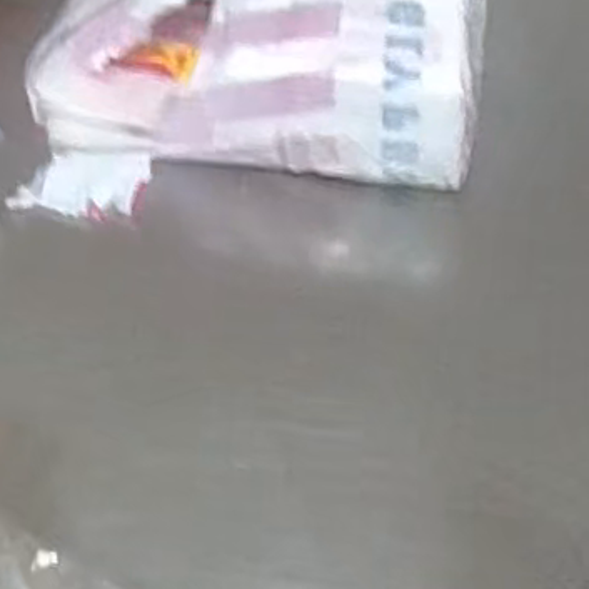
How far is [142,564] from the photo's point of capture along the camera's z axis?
63.8 cm

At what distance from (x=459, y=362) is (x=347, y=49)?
0.232m

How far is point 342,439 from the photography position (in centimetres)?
69.6

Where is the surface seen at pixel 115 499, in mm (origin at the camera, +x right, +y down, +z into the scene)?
(-114, 131, 651)

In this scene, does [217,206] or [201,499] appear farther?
[217,206]

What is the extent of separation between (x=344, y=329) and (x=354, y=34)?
21.4 cm

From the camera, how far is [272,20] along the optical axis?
2.403 ft

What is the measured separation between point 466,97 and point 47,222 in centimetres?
32.6

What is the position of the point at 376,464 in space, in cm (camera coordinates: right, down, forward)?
(5.3, 11.2, 68.8)

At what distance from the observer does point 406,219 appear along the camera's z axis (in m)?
0.788

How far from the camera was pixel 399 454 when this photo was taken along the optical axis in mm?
691

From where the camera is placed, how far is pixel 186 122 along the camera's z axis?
0.753 metres

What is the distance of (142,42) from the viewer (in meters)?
0.778

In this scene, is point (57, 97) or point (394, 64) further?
point (57, 97)

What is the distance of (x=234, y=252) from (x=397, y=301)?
0.429 ft

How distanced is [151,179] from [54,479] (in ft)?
0.850

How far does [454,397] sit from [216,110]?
0.266 m

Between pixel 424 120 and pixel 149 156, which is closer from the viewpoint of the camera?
pixel 424 120

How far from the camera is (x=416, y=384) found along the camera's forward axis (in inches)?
28.26

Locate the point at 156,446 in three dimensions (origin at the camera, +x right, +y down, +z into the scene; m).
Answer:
(-0.091, 0.100, 0.671)

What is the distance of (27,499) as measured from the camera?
24.67 inches
